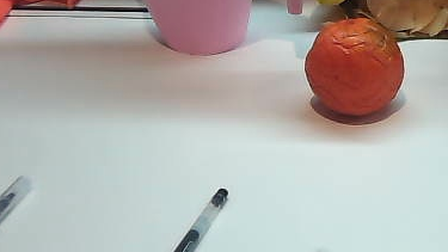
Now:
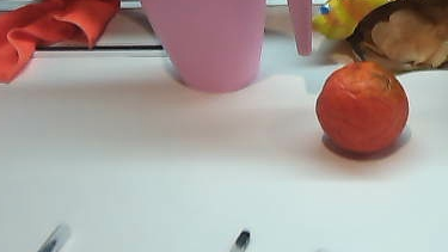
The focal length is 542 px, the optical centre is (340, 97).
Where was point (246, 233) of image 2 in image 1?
[224, 191]
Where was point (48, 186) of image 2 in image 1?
[12, 140]
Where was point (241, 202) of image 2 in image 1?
[221, 161]
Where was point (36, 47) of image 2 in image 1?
[13, 5]
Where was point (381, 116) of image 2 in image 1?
[375, 74]
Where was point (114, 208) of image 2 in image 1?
[82, 163]
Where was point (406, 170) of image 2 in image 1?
[399, 134]
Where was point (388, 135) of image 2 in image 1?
[382, 96]
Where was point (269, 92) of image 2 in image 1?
[256, 55]
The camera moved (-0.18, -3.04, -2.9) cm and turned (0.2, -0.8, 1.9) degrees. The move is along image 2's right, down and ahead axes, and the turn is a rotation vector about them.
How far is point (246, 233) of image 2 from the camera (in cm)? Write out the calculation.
Match in image 1: (224, 191)
Lens distortion: small
Without the rotation = (224, 191) rotated by (-0.2, 0.8, -1.9) degrees = (235, 196)
Disparity in y = 196 - 233 = -37 px
Pixels from centre = 196 - 97 = 99 px
Depth = (focal length · move down - pixels from centre · move ahead) / disparity = (542 · (-3.04) - 99 · (-2.9)) / (-37) = (-1647.68 - (-287.1)) / (-37) = -1360.58 / (-37) = 36.8 cm
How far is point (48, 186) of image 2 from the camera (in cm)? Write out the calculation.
Match in image 1: (12, 140)
Lens distortion: small
Without the rotation = (12, 140) rotated by (-0.2, 0.8, -1.9) degrees = (24, 152)
Disparity in y = 152 - 186 = -34 px
Pixels from centre = 152 - 97 = 55 px
Depth = (focal length · move down - pixels from centre · move ahead) / disparity = (542 · (-3.04) - 55 · (-2.9)) / (-34) = (-1647.68 - (-159.5)) / (-34) = -1488.18 / (-34) = 43.8 cm
